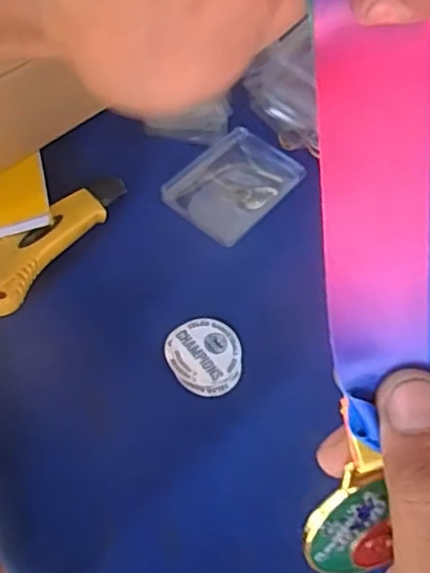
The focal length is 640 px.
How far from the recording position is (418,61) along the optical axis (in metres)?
0.158

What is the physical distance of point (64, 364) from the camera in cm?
38.6

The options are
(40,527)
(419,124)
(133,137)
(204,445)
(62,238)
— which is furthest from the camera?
(133,137)

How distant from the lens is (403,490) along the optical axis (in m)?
0.164

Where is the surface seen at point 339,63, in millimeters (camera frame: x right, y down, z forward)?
(30, -54, 158)

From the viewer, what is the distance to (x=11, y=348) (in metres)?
0.385

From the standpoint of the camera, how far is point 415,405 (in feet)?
0.569

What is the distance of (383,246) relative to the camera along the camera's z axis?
17.0 centimetres

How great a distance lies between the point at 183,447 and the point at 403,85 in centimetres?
26.3

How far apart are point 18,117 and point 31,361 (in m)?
0.169

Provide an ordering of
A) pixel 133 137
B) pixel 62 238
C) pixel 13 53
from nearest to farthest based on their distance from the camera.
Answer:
pixel 13 53 → pixel 62 238 → pixel 133 137

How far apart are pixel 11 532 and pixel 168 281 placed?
7.28 inches

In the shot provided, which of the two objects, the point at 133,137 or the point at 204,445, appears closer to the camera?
the point at 204,445

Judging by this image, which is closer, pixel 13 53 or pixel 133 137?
pixel 13 53

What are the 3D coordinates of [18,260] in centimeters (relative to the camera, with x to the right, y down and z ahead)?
(-12.7, -1.7, 39.8)

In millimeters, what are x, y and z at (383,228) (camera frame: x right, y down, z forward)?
(42, -15, 169)

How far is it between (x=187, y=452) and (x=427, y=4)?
0.289m

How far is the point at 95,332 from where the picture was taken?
39.9cm

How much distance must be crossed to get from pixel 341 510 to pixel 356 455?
0.066ft

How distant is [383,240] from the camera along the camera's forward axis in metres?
0.170

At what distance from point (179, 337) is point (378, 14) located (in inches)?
11.50

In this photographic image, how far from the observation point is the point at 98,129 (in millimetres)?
498

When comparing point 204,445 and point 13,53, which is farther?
point 204,445
